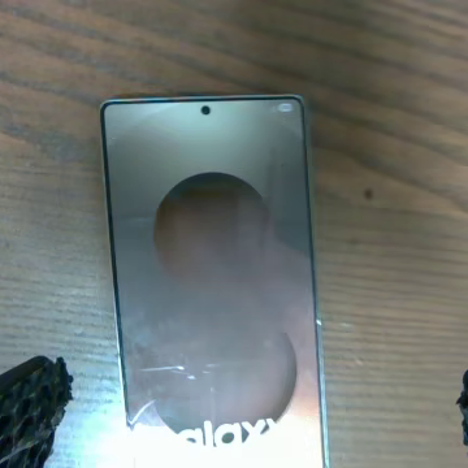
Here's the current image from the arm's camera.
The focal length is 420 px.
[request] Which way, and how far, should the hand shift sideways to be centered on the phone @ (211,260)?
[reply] 2.0 centimetres to the left
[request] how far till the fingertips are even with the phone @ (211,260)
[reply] 6.8 centimetres
